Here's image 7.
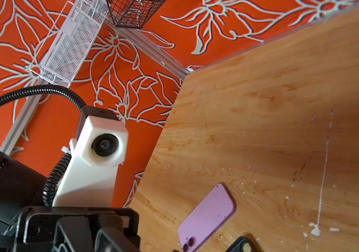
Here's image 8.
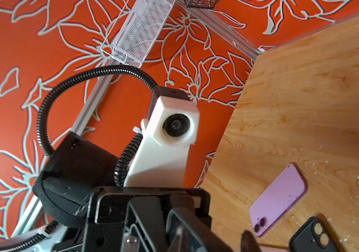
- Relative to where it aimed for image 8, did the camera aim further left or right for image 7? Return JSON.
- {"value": "right"}
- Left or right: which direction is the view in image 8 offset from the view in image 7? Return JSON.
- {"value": "left"}
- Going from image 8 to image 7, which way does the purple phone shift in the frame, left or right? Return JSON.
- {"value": "left"}
